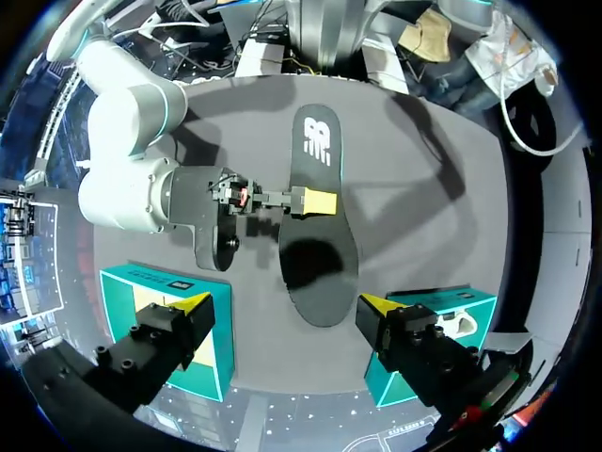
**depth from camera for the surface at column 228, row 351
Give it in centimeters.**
42 centimetres

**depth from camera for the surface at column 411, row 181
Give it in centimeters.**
47 centimetres

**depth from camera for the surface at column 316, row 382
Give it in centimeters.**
46 centimetres

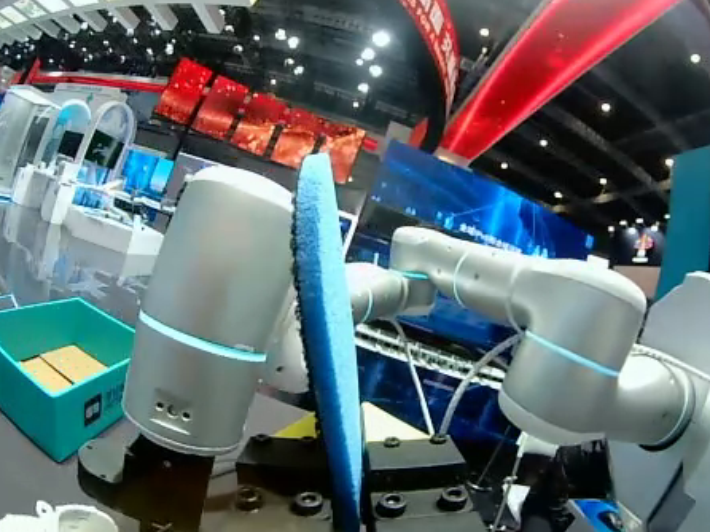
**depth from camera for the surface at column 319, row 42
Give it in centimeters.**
496 centimetres

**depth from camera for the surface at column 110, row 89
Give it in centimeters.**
417 centimetres

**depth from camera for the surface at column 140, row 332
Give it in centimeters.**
18 centimetres

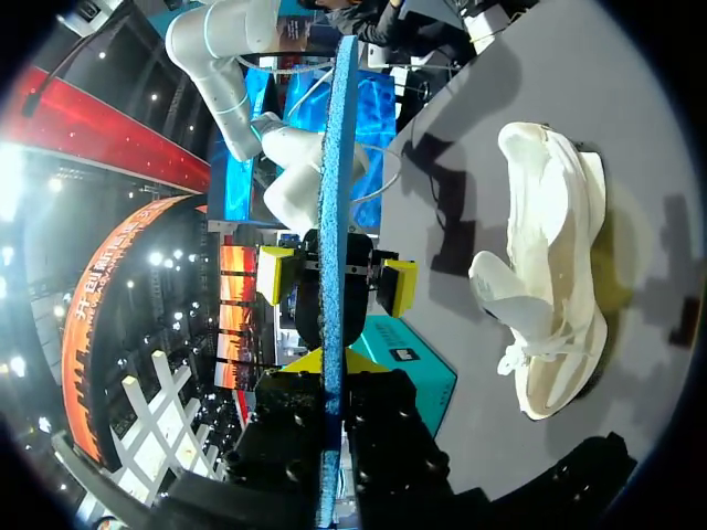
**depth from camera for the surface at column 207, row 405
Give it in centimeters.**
531 centimetres

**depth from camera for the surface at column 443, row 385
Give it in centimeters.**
36 centimetres

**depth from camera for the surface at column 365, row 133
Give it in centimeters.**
208 centimetres

